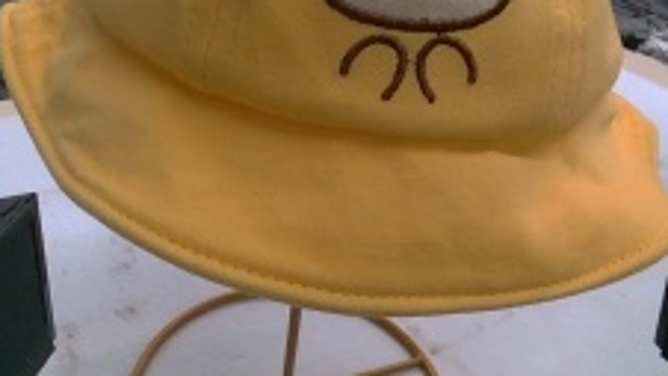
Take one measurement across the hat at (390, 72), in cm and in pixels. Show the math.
Real span ≈ 16.5 cm
Endpoints: (7, 72), (616, 72)
Apparent span = 616 − 7 = 609 px
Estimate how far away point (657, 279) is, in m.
0.42
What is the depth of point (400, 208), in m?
0.15
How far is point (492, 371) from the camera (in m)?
0.35
